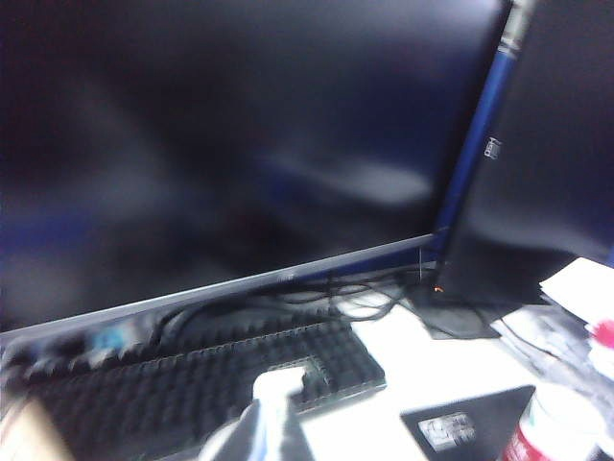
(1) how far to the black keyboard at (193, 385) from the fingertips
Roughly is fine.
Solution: 16 inches
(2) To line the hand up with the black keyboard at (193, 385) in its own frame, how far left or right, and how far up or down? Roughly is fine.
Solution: left 5 inches; down 11 inches
